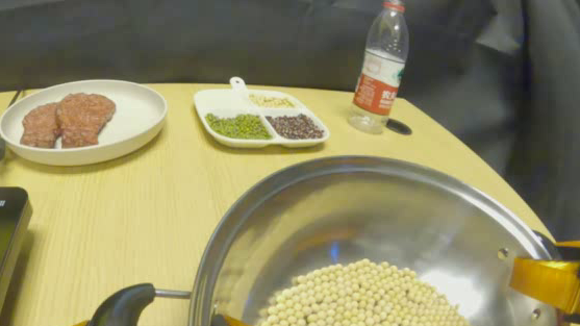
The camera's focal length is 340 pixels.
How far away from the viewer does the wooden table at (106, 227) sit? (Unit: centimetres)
Approximately 23.7 centimetres.
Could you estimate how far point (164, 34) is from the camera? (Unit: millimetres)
About 464 millimetres from the camera.
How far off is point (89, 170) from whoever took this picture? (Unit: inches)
It's about 11.4 inches away.
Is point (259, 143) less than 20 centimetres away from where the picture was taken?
no
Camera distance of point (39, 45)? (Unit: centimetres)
The depth is 38.3 centimetres.
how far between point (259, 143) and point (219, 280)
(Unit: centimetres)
About 24.7 centimetres.
